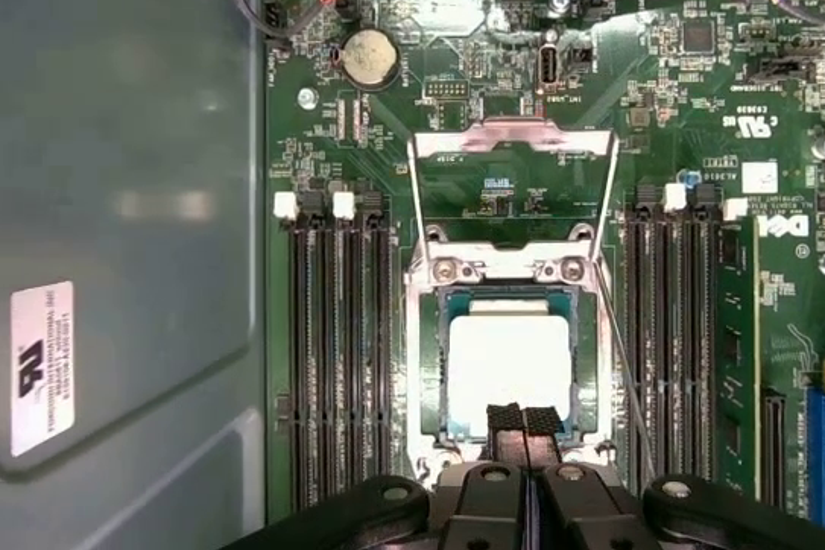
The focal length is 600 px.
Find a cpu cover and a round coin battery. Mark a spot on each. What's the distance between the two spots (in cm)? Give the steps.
Cpu cover: at (514, 140), depth ≈ 22.3 cm
Round coin battery: at (363, 55), depth ≈ 21.9 cm
Gap across the image ≈ 6.3 cm
Depth gap = 22.3 - 21.9 = 0.4 cm
Distance = sqrt(gap across the image^2 + depth gap^2) = sqrt(6.3^2 + 0.4^2) = 6.3 cm
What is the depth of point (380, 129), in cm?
22.5
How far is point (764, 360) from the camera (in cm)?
22.4
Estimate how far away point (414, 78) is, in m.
0.225
